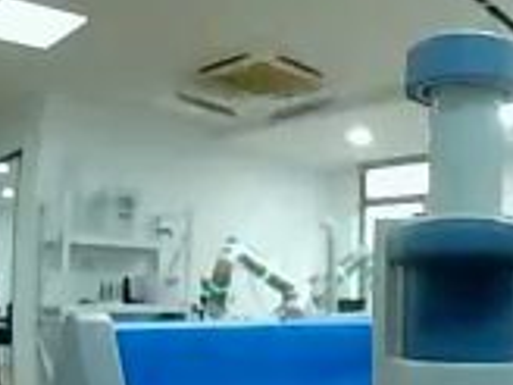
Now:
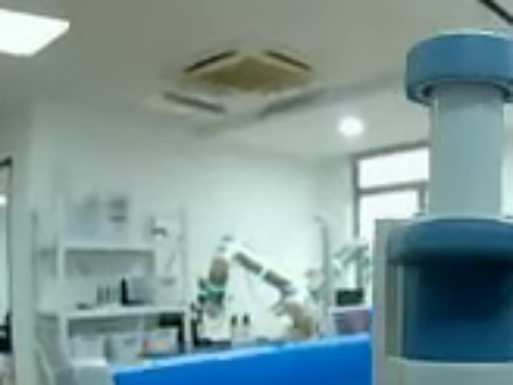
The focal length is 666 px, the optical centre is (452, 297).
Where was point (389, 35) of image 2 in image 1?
[398, 42]
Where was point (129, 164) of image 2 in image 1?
[138, 162]
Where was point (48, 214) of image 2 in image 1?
[55, 208]
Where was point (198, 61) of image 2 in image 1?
[211, 62]
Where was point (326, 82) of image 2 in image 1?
[337, 90]
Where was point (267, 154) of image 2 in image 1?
[275, 160]
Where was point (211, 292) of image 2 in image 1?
[213, 293]
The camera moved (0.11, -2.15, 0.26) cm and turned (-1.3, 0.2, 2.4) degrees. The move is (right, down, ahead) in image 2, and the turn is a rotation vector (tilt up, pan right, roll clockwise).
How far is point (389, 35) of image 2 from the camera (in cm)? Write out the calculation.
Same point in image 1: (398, 42)
Lens distortion: too large to triangulate
Estimated depth ≈ 386.7 cm
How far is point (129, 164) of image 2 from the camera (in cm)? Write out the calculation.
Same point in image 1: (138, 162)
Lens distortion: too large to triangulate
Estimated depth ≈ 480.3 cm
